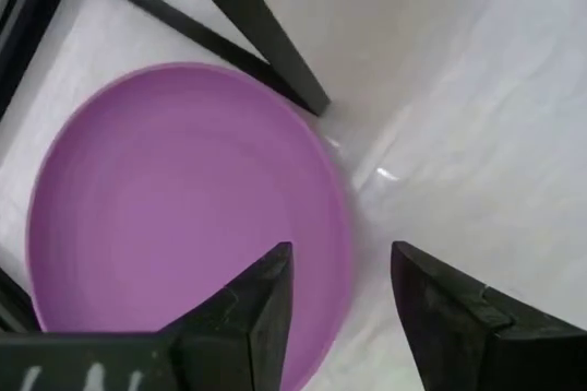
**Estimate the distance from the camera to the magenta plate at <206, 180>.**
approx. 19.4 centimeters

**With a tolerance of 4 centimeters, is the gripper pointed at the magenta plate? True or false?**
false

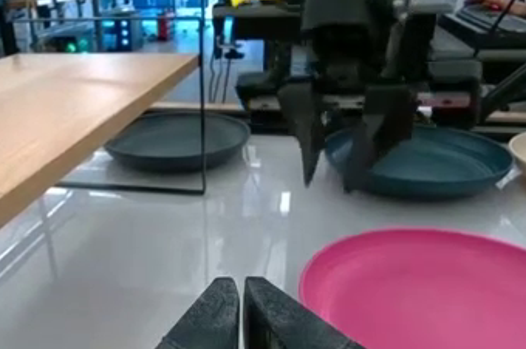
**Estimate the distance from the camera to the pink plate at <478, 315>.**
approx. 33.5 centimeters

